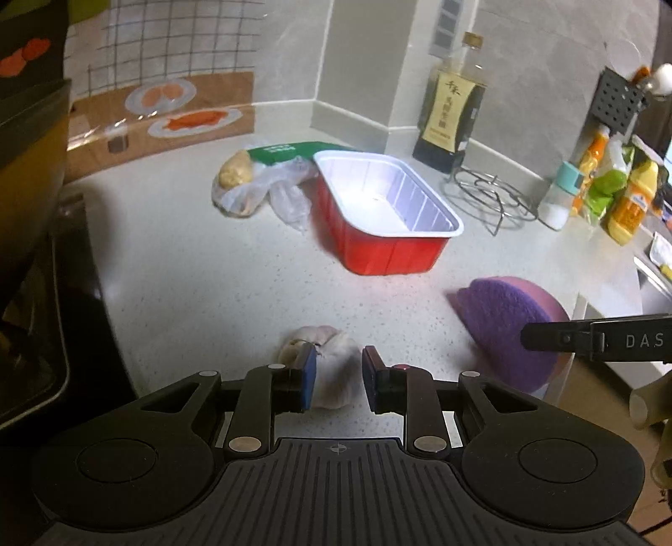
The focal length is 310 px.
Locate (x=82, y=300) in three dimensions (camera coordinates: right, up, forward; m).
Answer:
(-0.199, -0.017, 0.184)

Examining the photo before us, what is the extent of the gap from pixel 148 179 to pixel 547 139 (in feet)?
2.185

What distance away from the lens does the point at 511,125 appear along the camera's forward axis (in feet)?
1.566

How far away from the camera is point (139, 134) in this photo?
36.4 centimetres

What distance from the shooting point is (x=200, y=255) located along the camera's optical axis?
10.16 inches

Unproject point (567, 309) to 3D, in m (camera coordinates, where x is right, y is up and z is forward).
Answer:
(0.267, -0.036, 0.292)

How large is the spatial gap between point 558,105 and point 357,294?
1.764 feet

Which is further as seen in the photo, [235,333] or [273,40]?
[273,40]

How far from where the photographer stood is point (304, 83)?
1.689 feet

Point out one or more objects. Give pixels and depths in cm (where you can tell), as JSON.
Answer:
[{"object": "green packet", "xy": [290, 152], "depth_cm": 34.3}, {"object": "stove", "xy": [63, 311]}, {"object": "dark wok", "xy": [30, 176]}, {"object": "white garlic bulb", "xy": [332, 370], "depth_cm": 16.1}, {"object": "wire trivet", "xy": [489, 197]}, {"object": "sauce bottle", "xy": [452, 104], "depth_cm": 43.4}]

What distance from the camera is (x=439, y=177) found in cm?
49.3

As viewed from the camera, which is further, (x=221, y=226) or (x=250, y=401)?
(x=221, y=226)

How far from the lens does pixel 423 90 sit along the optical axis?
463mm

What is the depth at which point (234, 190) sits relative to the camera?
294mm

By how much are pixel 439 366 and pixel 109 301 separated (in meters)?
0.259

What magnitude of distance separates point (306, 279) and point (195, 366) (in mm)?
117

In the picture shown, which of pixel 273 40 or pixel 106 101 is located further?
pixel 273 40

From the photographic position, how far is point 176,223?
0.938 ft
